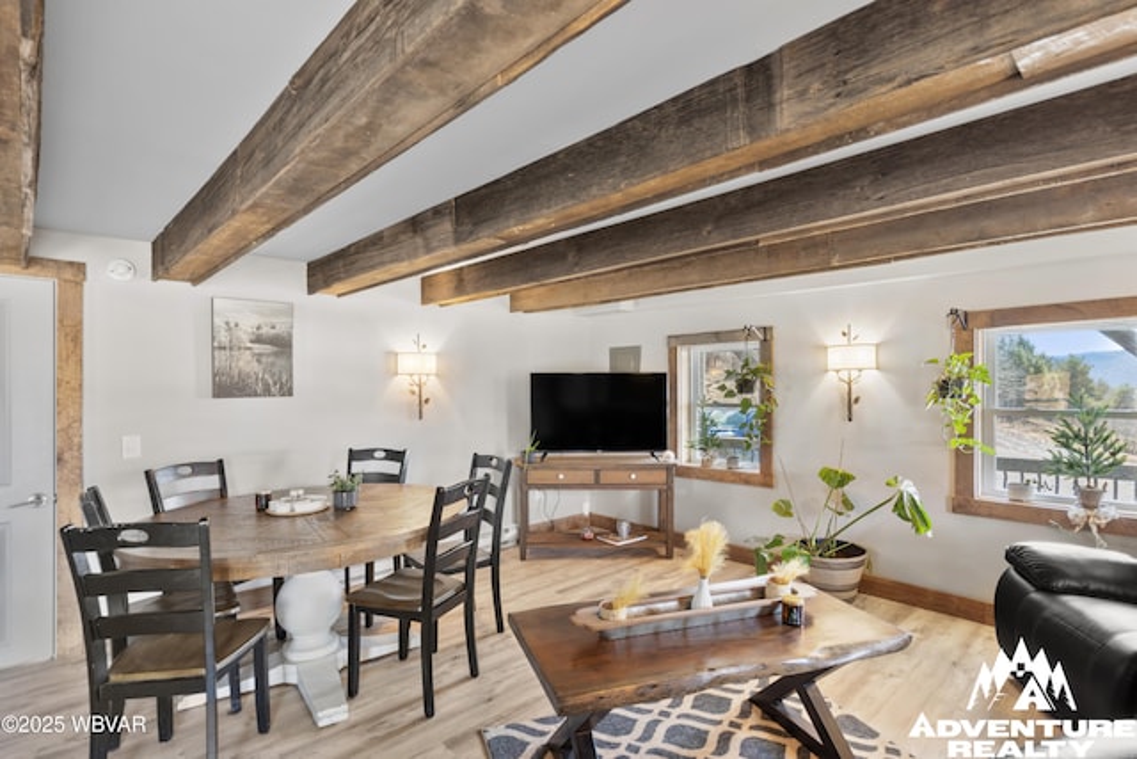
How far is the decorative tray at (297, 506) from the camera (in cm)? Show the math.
Edge pixels: (267, 508), (329, 503)
True span ≈ 31.3 cm
Span in pixels = √((329 - 267)² + (508 - 503)²) = 62 px
Focal length ≈ 600 px
Distance from the camera = focal length × true span / span in pixels = 600 × 31.3 / 62 = 302.9 cm
